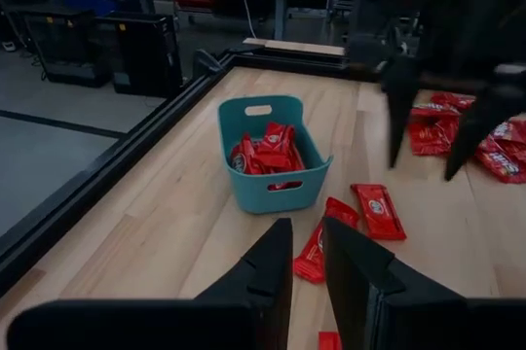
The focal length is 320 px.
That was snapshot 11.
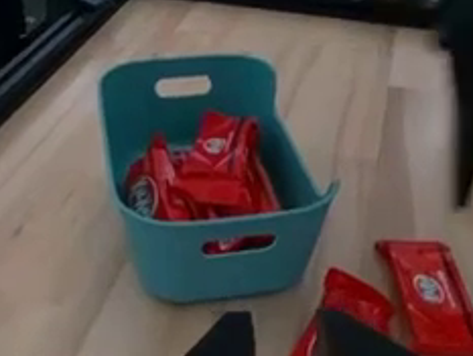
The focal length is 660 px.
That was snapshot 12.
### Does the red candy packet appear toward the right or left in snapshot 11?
Right.

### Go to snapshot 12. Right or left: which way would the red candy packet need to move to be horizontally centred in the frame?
Left.

